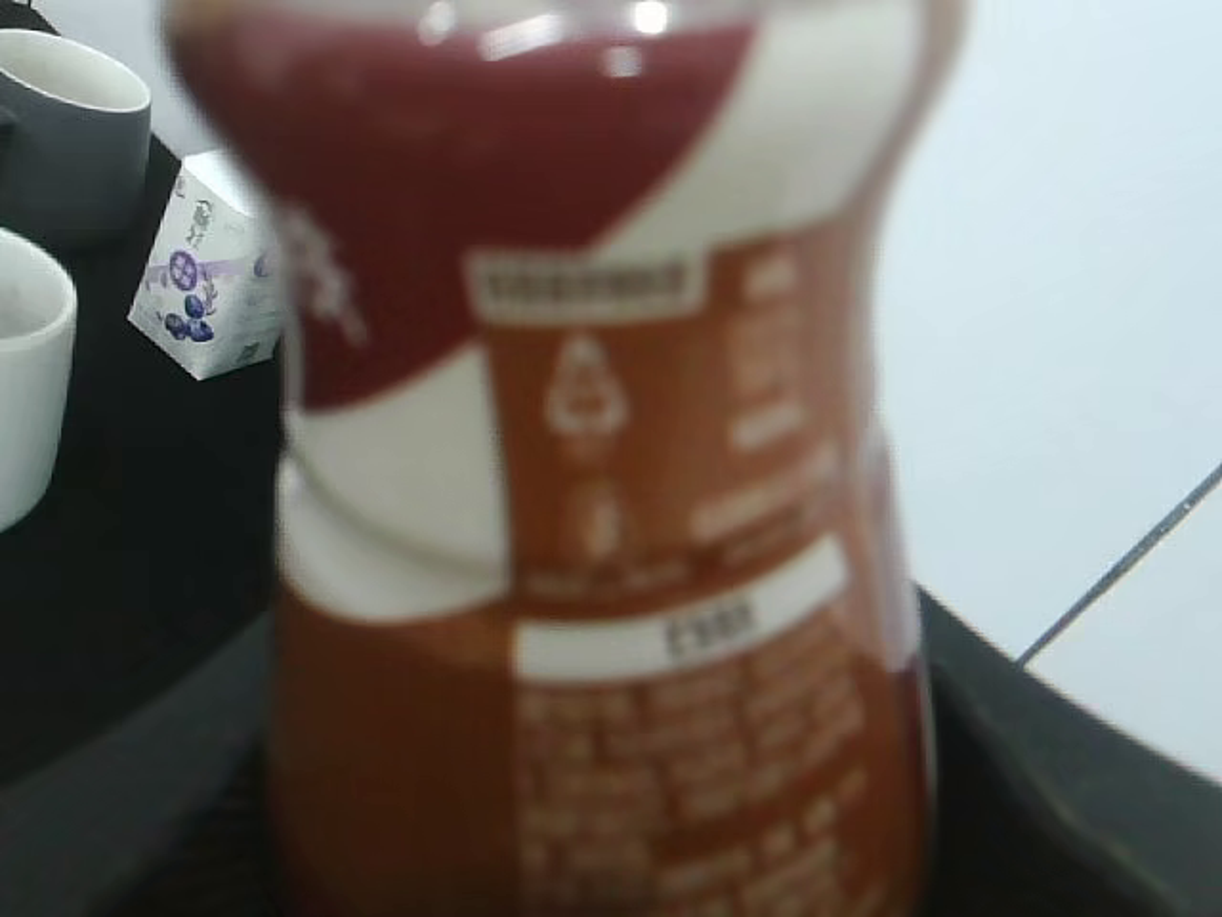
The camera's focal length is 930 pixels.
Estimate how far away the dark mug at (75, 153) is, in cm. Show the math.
Actual span ≈ 12.7 cm
Endpoints: (75, 42), (75, 245)
Span in pixels = 245 - 42 = 203 px
Depth = focal length * actual span / span in pixels = 930 * 12.7 / 203 = 58.2 cm
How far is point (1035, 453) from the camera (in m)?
0.475
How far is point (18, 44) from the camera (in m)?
0.574
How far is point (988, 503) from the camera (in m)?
0.492
